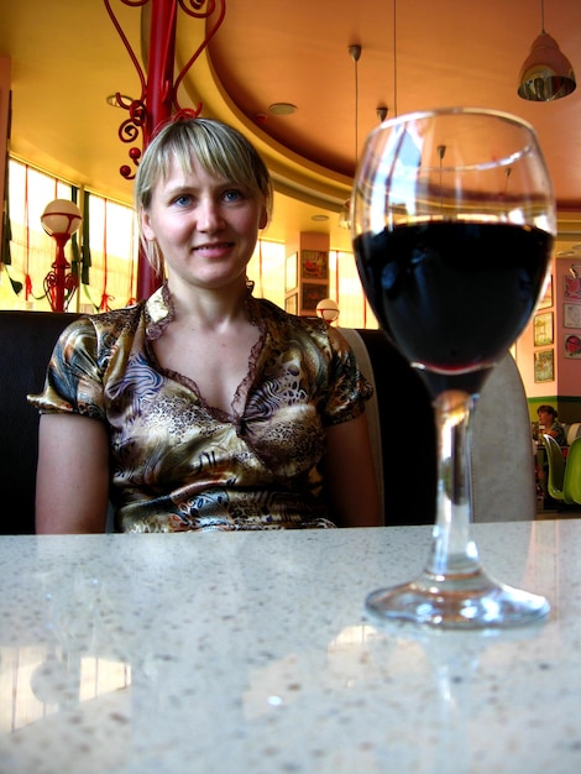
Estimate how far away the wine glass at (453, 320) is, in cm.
38.8
